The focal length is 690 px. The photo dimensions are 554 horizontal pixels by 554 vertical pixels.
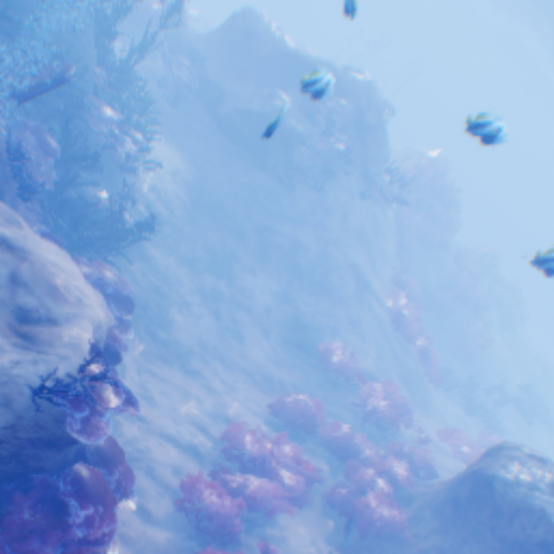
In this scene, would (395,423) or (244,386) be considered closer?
(244,386)

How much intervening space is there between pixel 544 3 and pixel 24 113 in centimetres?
3567

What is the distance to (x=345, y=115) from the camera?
24605mm

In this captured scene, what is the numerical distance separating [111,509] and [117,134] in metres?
11.3

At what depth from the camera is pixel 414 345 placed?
2415 centimetres

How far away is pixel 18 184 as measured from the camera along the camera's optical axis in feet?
35.6

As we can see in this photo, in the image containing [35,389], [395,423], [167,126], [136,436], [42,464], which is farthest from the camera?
[167,126]

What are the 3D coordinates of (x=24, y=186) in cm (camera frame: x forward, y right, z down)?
(1118, -418, -149)

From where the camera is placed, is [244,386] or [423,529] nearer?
[423,529]

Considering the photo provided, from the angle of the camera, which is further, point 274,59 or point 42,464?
point 274,59

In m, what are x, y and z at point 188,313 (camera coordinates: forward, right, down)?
(16.87, -2.22, 0.93)

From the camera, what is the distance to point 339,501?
14.2 metres

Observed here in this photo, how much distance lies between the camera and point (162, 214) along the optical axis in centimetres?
1821

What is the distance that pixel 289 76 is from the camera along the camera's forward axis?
2586 centimetres

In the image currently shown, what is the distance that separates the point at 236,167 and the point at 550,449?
74.5ft

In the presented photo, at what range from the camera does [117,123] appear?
16997 mm

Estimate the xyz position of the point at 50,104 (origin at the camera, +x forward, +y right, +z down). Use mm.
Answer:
(15392, -5064, -3762)

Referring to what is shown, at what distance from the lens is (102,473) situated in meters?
8.90

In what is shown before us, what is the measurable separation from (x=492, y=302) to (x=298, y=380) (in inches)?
929

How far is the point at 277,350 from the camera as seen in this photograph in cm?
1859

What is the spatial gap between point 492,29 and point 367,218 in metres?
43.5

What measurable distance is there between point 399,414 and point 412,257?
44.6 ft

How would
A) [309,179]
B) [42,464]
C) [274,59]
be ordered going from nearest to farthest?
1. [42,464]
2. [309,179]
3. [274,59]
